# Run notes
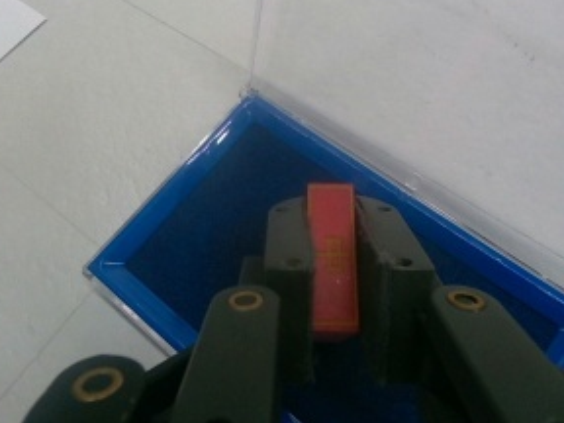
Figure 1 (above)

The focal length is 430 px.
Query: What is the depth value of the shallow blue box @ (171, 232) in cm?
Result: 14.1
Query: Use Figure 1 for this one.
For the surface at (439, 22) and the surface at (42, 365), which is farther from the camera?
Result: surface at (439, 22)
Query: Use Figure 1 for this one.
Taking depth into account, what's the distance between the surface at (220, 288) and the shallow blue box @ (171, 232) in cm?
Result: 2.6
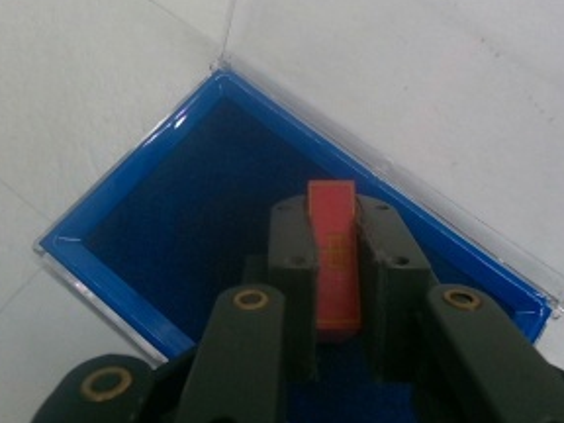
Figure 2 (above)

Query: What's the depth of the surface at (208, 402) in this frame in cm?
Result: 5.0
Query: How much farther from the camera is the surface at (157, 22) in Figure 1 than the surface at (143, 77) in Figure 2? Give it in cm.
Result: 2.8
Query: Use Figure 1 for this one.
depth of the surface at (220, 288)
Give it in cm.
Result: 13.3
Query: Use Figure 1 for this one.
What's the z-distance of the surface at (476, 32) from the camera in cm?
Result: 17.6
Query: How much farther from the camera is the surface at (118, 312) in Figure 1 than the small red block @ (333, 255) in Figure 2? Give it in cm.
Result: 5.6
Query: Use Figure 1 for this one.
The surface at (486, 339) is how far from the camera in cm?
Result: 6.0
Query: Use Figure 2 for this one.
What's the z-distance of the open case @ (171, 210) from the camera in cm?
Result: 13.2
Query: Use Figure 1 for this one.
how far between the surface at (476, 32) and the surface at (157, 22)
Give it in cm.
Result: 14.0
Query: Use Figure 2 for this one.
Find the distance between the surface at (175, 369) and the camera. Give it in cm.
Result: 6.6
